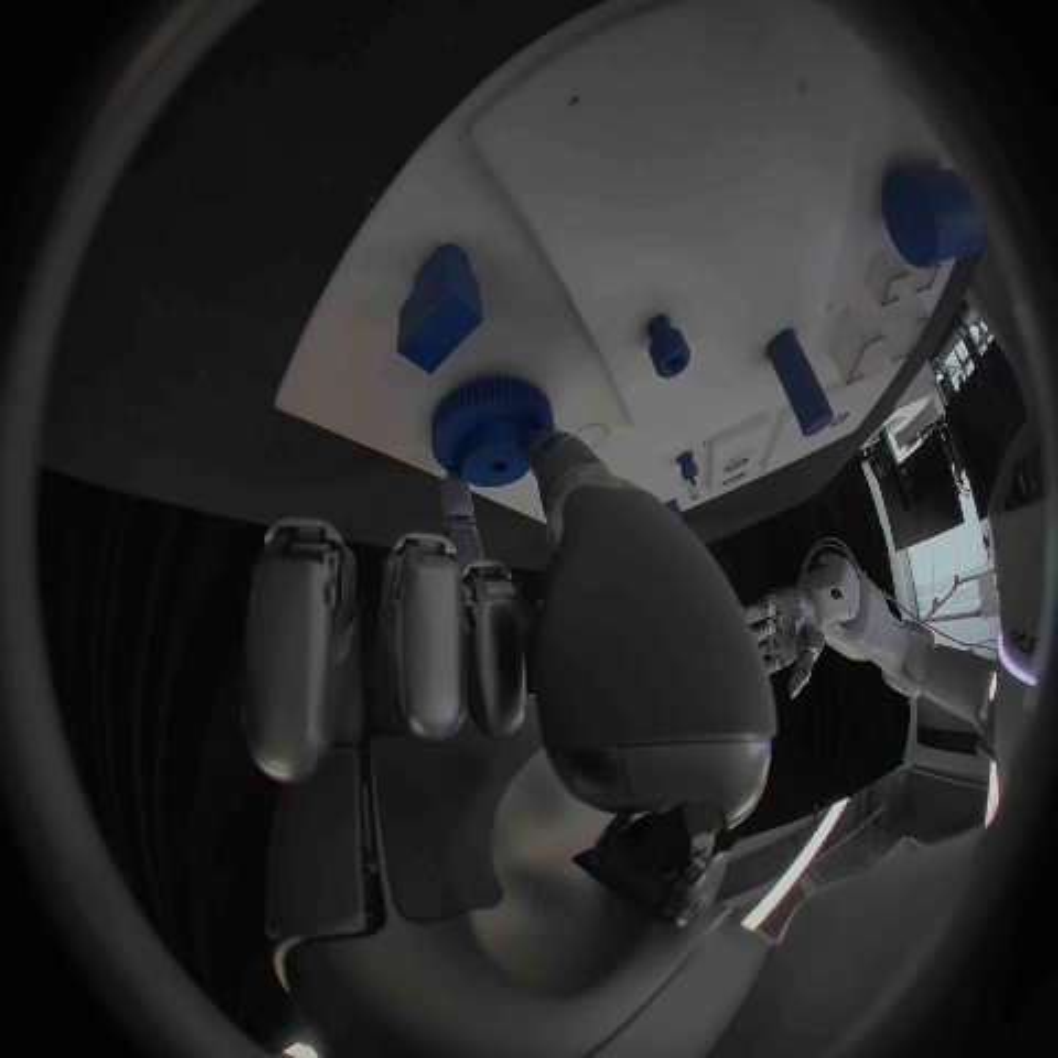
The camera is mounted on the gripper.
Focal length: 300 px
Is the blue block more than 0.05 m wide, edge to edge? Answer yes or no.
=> no
